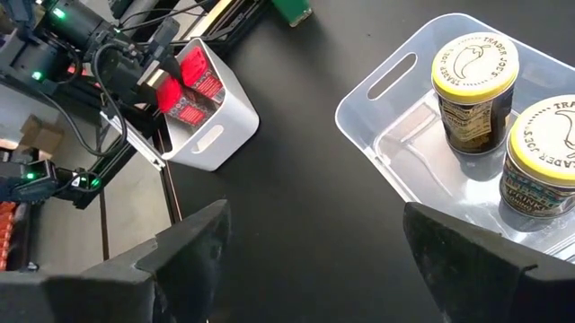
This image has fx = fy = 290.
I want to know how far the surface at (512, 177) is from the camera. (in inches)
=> 7.2
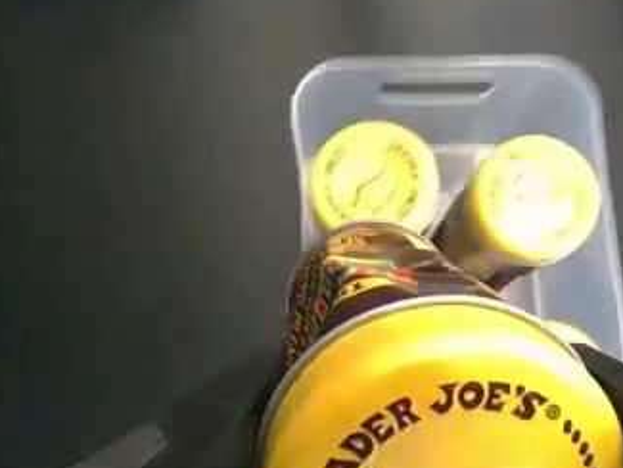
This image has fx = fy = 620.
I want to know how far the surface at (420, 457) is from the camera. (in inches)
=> 2.9
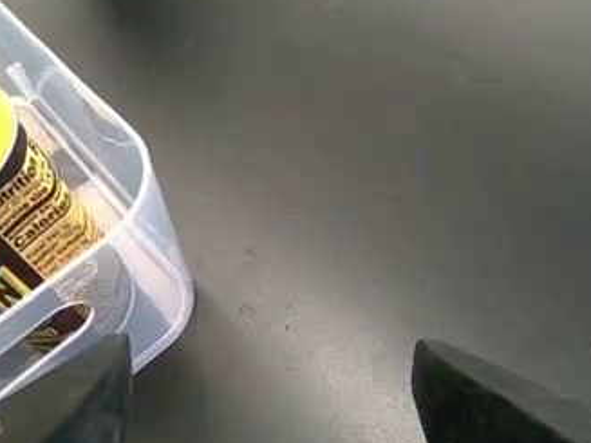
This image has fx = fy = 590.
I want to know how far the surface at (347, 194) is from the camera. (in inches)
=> 9.8
